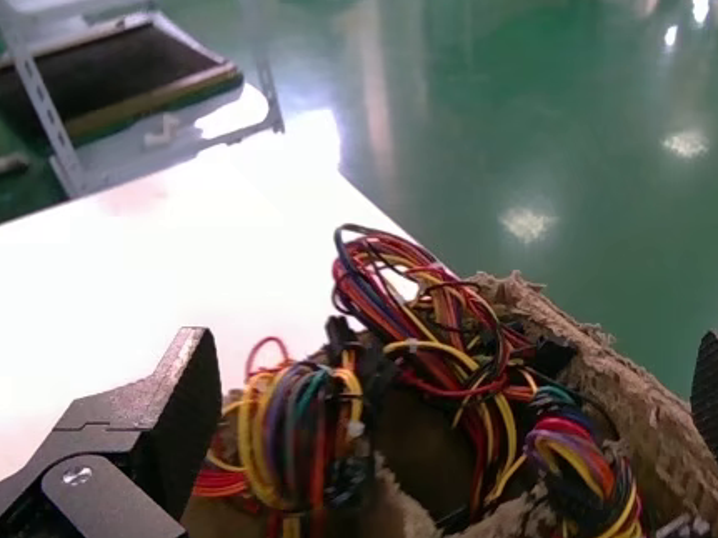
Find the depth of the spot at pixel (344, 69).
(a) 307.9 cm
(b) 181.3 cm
a
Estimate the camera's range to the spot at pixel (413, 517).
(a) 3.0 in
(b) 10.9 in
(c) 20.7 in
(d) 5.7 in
b
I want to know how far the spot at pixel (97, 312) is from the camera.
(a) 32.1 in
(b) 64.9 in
a
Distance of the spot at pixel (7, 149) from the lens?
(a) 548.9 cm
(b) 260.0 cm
b
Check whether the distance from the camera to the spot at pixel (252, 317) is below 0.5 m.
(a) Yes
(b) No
b
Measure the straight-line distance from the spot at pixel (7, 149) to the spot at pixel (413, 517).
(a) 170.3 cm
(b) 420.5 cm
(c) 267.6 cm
c
